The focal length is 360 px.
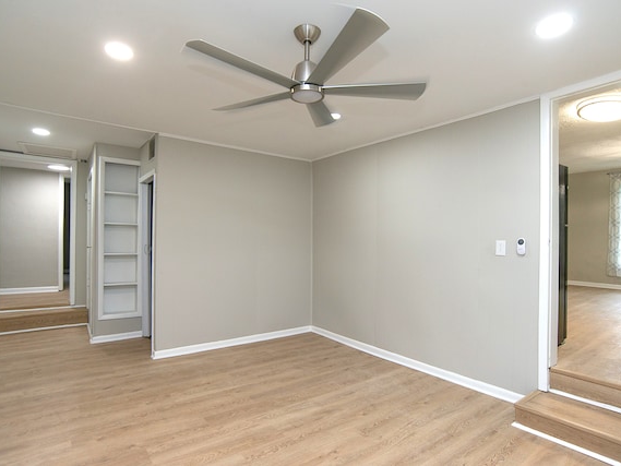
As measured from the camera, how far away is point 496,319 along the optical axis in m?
3.17

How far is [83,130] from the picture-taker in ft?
13.1

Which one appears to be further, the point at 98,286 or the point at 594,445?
the point at 98,286

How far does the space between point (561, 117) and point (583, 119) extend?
0.84ft

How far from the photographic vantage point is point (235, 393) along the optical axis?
10.4 ft

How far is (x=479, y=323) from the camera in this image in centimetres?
328

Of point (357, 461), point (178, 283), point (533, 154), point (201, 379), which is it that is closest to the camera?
point (357, 461)

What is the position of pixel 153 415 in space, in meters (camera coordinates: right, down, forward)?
(-1.21, 1.40, 2.75)

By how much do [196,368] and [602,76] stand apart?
4.24 meters

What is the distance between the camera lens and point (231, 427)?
103 inches

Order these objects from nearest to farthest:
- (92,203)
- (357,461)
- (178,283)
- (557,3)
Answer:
(557,3)
(357,461)
(178,283)
(92,203)

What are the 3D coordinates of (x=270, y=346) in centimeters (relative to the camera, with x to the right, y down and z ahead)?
(-51, 143, 455)

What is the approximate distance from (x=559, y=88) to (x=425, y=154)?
4.11 ft

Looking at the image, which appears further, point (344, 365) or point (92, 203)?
point (92, 203)

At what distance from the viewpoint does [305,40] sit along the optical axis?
80.0 inches

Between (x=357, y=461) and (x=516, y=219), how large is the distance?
223cm

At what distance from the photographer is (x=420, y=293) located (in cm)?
380

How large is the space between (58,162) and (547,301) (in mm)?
6528

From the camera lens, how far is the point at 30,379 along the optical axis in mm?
3379

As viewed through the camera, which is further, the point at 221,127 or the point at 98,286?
the point at 98,286

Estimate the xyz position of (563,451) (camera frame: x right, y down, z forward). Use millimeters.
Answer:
(1636, 1411, 2367)

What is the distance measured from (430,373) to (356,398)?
978 millimetres

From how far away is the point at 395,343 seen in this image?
4036mm
